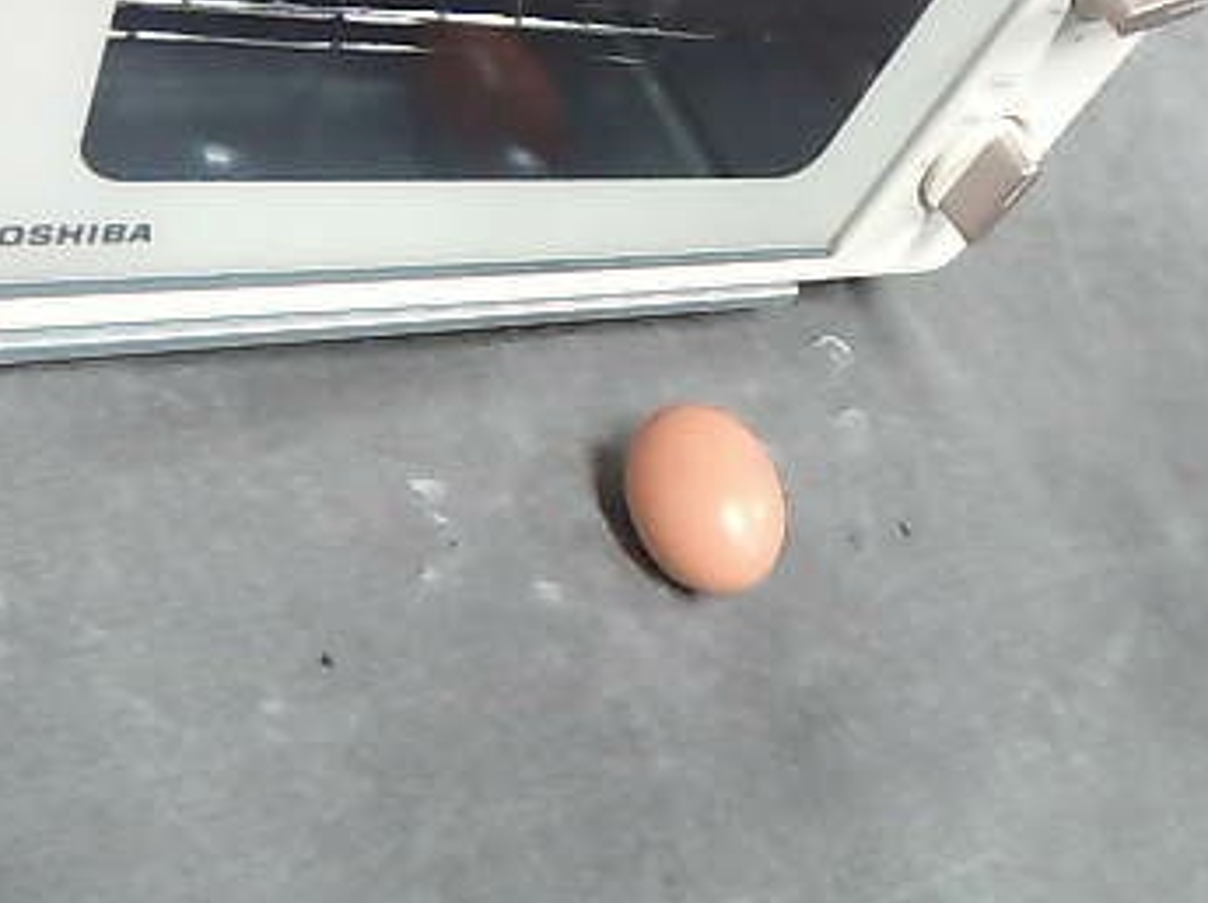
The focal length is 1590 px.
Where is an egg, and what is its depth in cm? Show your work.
Pixel: (709, 502)
Edges: (705, 407), (705, 589)
Span in the image = 589 - 407 = 182 px
Real span ≈ 5.3 cm
Distance = focal length * real span / span in the image = 1590 * 5.3 / 182 = 46.3 cm
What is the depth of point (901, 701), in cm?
48.3
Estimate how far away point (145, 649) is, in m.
0.375
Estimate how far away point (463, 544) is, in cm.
43.8
